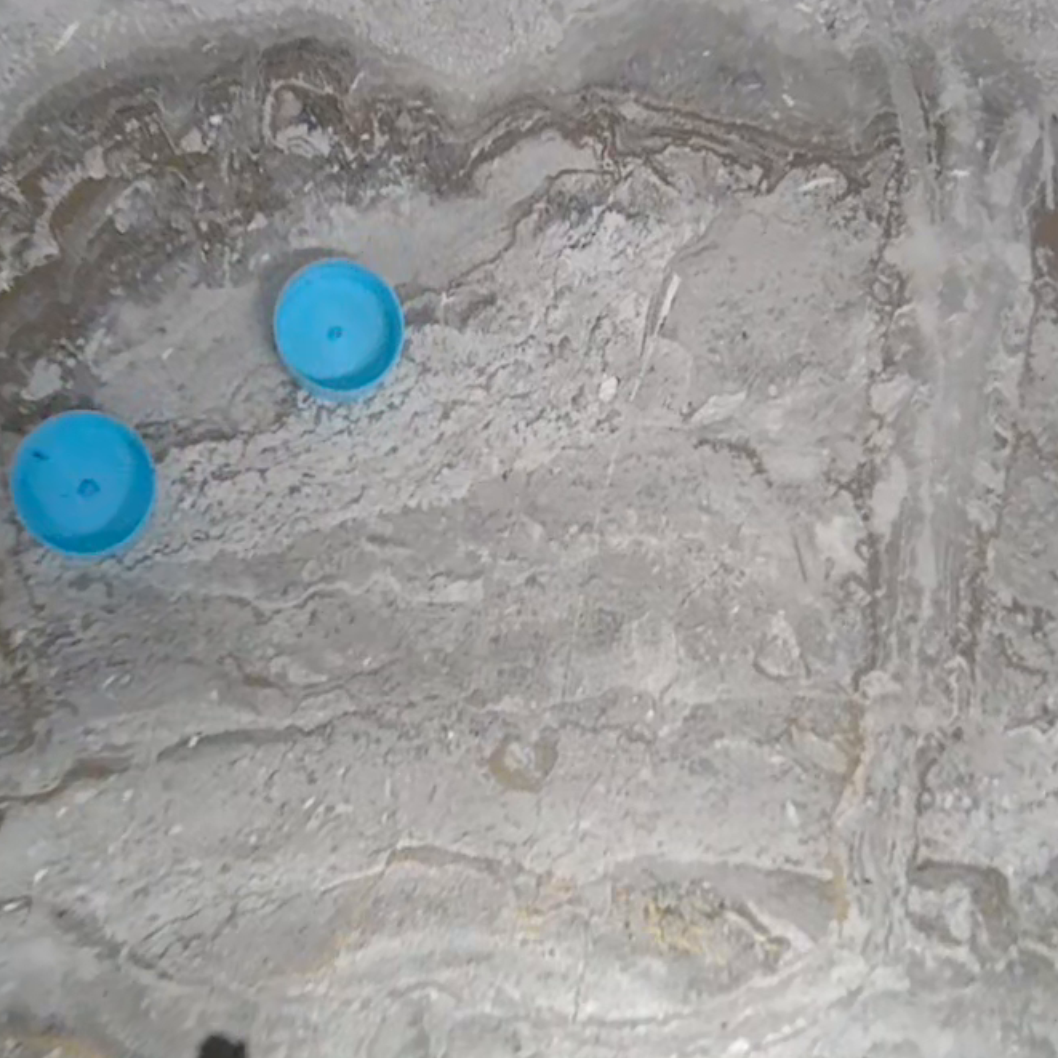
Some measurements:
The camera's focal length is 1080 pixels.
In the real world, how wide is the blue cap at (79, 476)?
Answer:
2.7cm
